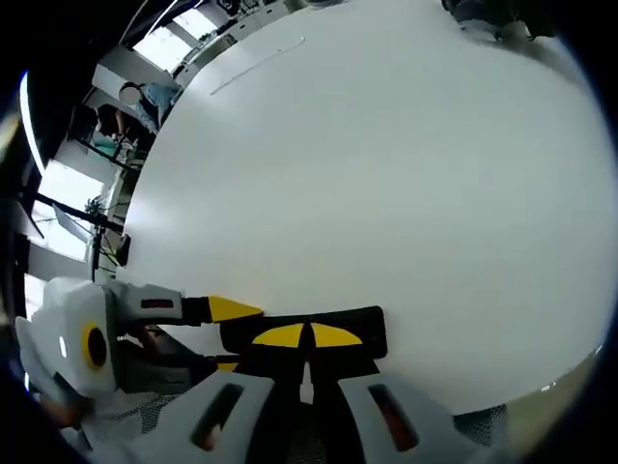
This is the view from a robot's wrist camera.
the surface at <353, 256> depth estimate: 147 millimeters.
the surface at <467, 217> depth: 113 millimeters.
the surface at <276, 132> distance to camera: 226 millimeters.
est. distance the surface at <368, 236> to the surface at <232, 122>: 295 millimeters.
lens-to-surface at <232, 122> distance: 293 millimeters.
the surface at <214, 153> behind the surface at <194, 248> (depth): 44 millimeters.
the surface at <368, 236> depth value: 146 millimeters.
